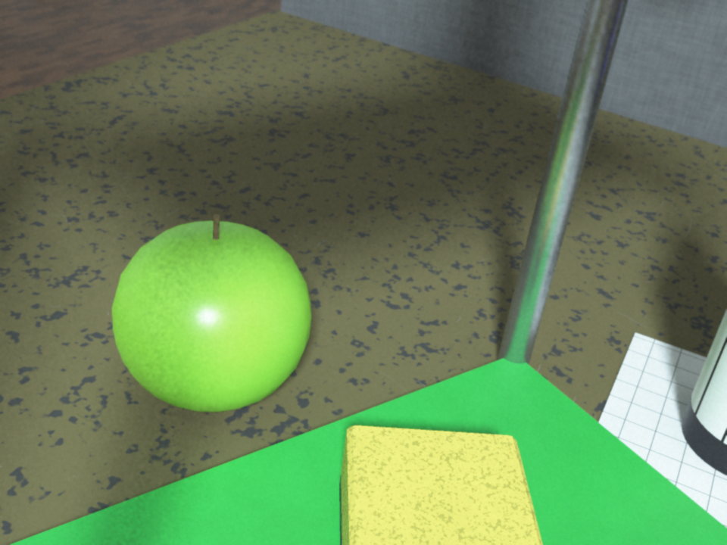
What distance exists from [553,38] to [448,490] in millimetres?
554

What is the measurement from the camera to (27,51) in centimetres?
260.5

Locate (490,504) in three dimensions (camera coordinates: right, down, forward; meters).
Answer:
(0.043, 0.079, 0.305)

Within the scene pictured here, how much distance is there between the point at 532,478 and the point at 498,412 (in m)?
0.040

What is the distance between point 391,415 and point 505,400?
0.181 ft

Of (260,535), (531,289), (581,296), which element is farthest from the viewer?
(581,296)

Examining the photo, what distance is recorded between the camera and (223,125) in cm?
63.4

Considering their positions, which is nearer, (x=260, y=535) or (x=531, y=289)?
(x=260, y=535)

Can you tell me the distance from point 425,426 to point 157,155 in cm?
29.5

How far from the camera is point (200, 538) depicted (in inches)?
12.47

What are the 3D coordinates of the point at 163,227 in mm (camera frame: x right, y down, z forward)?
(-113, -26, 507)

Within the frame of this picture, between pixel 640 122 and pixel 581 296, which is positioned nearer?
pixel 581 296

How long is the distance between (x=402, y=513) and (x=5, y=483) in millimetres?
154

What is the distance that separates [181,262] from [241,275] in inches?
0.93

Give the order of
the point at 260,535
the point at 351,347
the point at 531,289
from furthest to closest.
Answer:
1. the point at 351,347
2. the point at 531,289
3. the point at 260,535

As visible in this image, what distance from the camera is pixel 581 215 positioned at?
1.904 ft

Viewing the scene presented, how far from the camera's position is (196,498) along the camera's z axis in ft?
1.089

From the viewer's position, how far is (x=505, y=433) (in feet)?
1.254

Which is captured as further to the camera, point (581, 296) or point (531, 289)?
point (581, 296)

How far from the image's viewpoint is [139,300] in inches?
13.58

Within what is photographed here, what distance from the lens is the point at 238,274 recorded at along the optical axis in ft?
1.135

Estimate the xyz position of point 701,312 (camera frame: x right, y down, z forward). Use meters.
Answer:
(0.188, 0.022, 0.498)

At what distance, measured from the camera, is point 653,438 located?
40.1 centimetres
